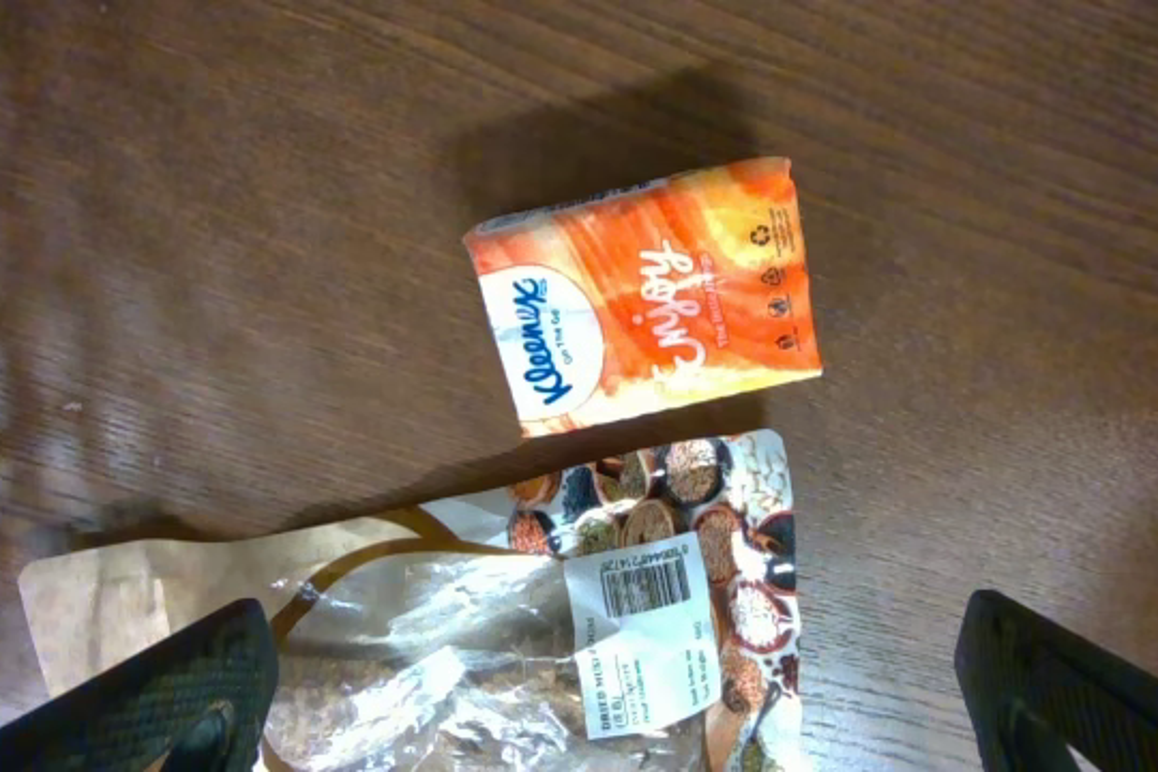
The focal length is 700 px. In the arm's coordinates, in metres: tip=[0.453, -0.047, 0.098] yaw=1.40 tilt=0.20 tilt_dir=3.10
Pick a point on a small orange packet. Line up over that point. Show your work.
Small orange packet: pixel (646, 279)
Where the gripper would land: (628, 414)
Gap right in the picture ~ 0.004 m
Gap up in the picture ~ 0.040 m
Picture right, in the arm's axes = (cos(yaw), sin(yaw)) = (cos(1.40), sin(1.40)) = (0.170, 0.985)
Picture up, in the arm's axes = (-sin(yaw), cos(yaw)) = (-0.985, 0.170)
Move = gap right * picture right + gap up * picture up = 0.004 * (0.170, 0.985) + 0.040 * (-0.985, 0.170) = (-0.039, 0.011) m
Target = tip + move = (0.453, -0.047) + (-0.039, 0.011) = (0.414, -0.036) m
Distance to move = sqrt((-0.039)**2 + 0.011**2) = 0.041 m
Lined up before the move (within 0.02 m)? 0.041 >= 0.02, so no
